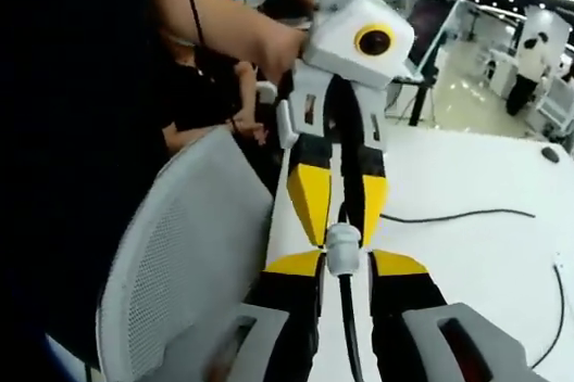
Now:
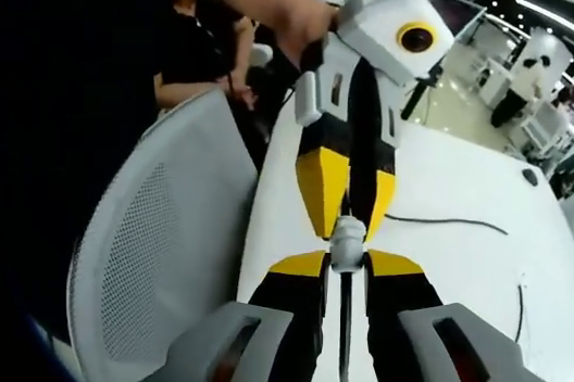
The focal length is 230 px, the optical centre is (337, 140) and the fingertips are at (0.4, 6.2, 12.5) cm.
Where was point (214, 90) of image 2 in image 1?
[216, 130]
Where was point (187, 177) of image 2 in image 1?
[204, 207]
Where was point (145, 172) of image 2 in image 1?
[163, 205]
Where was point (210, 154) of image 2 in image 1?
[223, 187]
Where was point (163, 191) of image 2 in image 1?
[182, 221]
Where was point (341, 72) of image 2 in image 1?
[312, 92]
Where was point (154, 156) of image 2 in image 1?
[169, 193]
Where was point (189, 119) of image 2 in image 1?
[197, 159]
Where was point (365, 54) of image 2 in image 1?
[334, 70]
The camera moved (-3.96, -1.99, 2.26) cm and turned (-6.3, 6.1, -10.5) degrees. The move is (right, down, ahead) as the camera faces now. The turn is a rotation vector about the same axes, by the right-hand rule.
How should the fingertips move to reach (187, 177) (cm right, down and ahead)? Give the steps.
Match in image 1: (204, 207)
Lens distortion: significant, but it mostly cancels in the depth
Corrected for the turn = (204, 207) rotated by (6.3, -6.1, 10.5) degrees = (164, 156)
Parallax in x = 164 - 187 = -23 px
Pixels from centre = 164 - 337 = -173 px
Depth = (focal length * move right - pixels from centre * move ahead) / parallax = (230 * (-3.96) - (-173) * 2.26) / (-23) = (-910.8 - (-390.98)) / (-23) = -519.82 / (-23) = 22.6 cm
Right of the camera ≈ -17.5 cm
Down from the camera ≈ 4.3 cm
Offset = (right, down, depth) - fingertips = (-17.5, 4.3, 22.6) - (0.4, 6.2, 12.5) = (-17.9, -1.9, 10.1) cm
If I closed now, would that point be between the fingertips? no
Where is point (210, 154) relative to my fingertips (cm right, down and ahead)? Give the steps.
Match in image 1: (223, 187)
Lens distortion: significant, but it mostly cancels in the depth
Corrected for the turn = (223, 187) rotated by (6.3, -6.1, 10.5) degrees = (188, 139)
Parallax in x = 188 - 210 = -22 px
Pixels from centre = 188 - 337 = -149 px
Depth = (focal length * move right - pixels from centre * move ahead) / parallax = (230 * (-3.96) - (-149) * 2.26) / (-22) = (-910.8 - (-336.74)) / (-22) = -574.06 / (-22) = 26.1 cm
Right of the camera ≈ -16.1 cm
Down from the camera ≈ 1.8 cm
Offset = (right, down, depth) - fingertips = (-16.1, 1.8, 26.1) - (0.4, 6.2, 12.5) = (-16.5, -4.4, 13.6) cm
If I closed now, would that point be between the fingertips? no
